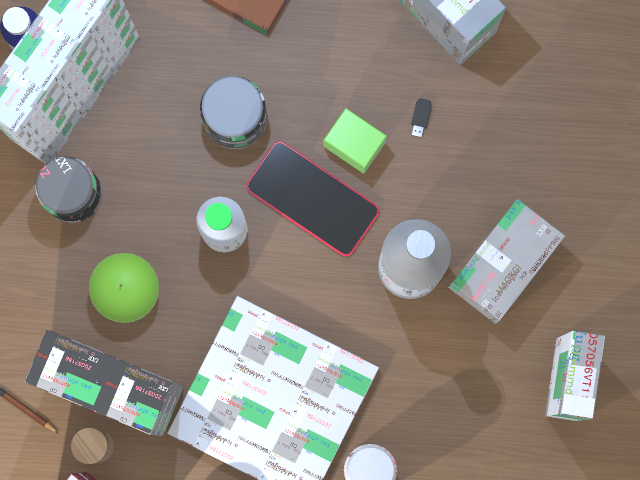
Query: Give me the depth of the cylinder @ (92,446). Tell me briefly.
Result: Relative to the camera, the cylinder @ (92,446) sits at a depth of 2.62 m.
Query: How far does the box @ (272,397) lie from the point of view of this shot? Tell me briefly.
Result: In camera coordinates, the box @ (272,397) has a depth of 2.69 m.
Query: Report the point-to-point distance between the plug @ (420,116) and the box @ (272,397). Tell me briefly.
Result: Straight-line distance, the plug @ (420,116) to the box @ (272,397): 0.38 m.
